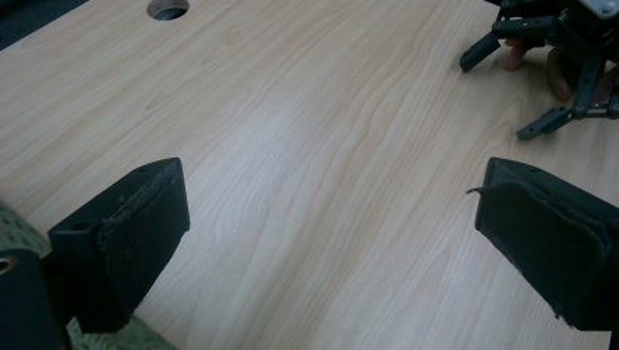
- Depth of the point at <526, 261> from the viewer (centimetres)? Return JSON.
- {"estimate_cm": 7.6}
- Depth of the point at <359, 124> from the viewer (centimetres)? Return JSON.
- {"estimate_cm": 30.5}
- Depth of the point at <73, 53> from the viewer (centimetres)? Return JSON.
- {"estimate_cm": 33.9}
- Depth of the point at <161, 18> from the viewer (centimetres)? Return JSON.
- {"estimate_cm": 37.3}
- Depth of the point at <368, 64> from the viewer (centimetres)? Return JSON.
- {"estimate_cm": 34.5}
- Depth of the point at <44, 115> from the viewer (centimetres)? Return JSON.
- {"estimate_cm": 29.8}
